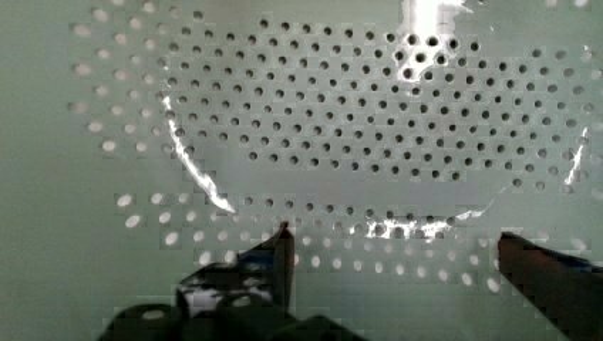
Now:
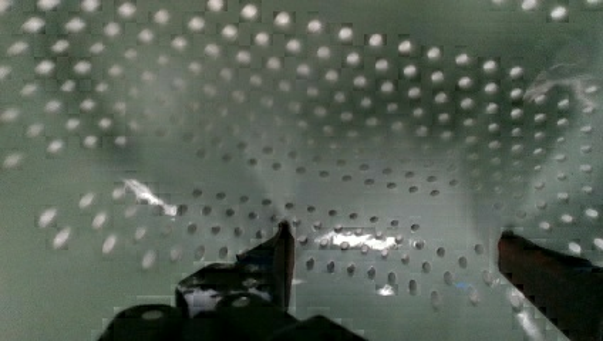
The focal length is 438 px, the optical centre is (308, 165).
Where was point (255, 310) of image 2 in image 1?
on the gripper
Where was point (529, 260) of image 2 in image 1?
on the gripper
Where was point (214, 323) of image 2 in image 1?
on the gripper
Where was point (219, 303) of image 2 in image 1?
on the gripper
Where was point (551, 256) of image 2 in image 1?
on the gripper
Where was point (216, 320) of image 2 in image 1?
on the gripper
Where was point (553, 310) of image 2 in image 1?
on the gripper
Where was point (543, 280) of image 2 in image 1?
on the gripper
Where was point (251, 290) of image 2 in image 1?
on the gripper
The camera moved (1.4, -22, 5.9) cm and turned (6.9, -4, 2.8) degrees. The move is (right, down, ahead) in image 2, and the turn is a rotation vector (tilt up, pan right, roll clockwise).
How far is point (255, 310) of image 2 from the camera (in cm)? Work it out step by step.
Same point in image 1: it moves with the camera, so can't triangulate
Depth ≈ 10.0 cm
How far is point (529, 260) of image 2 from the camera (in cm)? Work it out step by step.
Same point in image 1: it moves with the camera, so can't triangulate
Depth ≈ 15.0 cm
